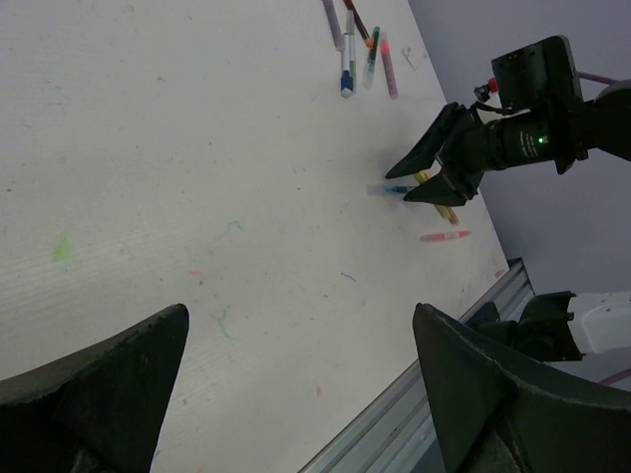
1. Can you tell me whether the point at <577, 109> or the point at <573, 341> is closer to the camera? Use a full sentence.
The nearer to the camera, of the point at <577, 109> and the point at <573, 341>, is the point at <577, 109>.
2. Depth-wise, how much farther is the point at <223, 73> than the point at <534, 411>? Use a full sentence.
Relative to the camera, the point at <223, 73> is deeper than the point at <534, 411> by 0.34 m.
3. closer one? the point at <439, 260> / the point at <267, 71>
Use a full sentence.
Of the point at <439, 260> and the point at <267, 71>, the camera is closer to the point at <267, 71>.
4. Depth estimate for the point at <318, 245>, please. Use a full sentence.
The point at <318, 245> appears at a camera distance of 0.43 m.
